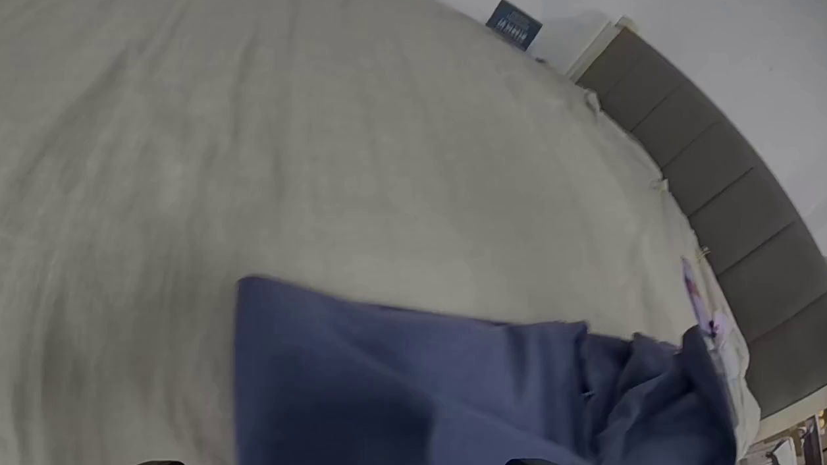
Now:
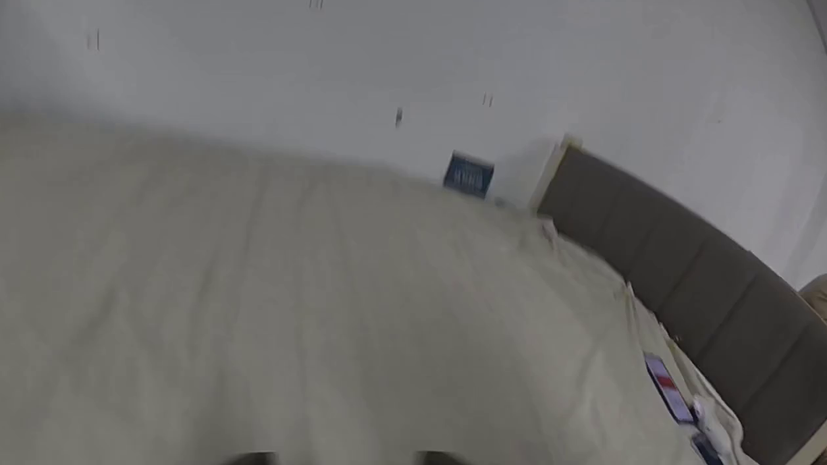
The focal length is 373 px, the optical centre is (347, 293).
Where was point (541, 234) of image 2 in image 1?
[585, 104]
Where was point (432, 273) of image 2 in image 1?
[494, 104]
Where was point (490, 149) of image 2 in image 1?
[540, 8]
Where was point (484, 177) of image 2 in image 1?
[530, 32]
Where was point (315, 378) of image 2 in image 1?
[393, 182]
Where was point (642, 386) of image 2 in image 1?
[676, 284]
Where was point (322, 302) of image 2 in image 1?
[388, 101]
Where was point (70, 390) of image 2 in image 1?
[53, 183]
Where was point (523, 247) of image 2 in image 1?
[571, 109]
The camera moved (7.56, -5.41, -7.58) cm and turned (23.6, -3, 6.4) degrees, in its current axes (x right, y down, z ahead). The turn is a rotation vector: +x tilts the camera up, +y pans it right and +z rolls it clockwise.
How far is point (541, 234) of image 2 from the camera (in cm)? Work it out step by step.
In image 1: (585, 104)
Lens distortion: too large to triangulate
Estimated depth ≈ 97.4 cm
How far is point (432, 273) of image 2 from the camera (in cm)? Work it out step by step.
In image 1: (494, 104)
Lens distortion: too large to triangulate
Estimated depth ≈ 59.4 cm
